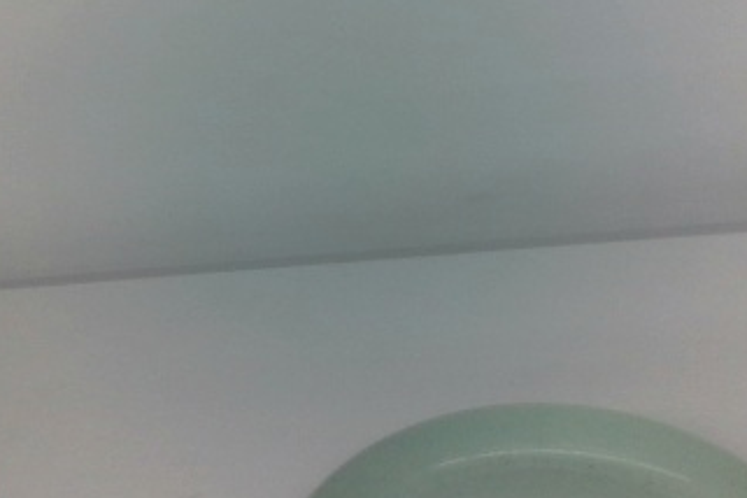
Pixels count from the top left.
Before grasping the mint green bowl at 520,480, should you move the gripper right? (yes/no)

yes

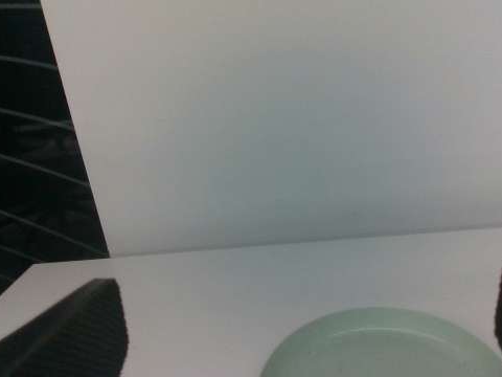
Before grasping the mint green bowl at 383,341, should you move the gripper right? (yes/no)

yes

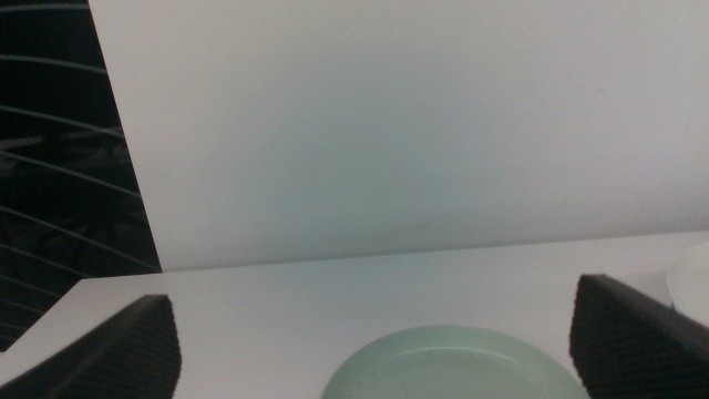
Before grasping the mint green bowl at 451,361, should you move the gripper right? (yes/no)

yes

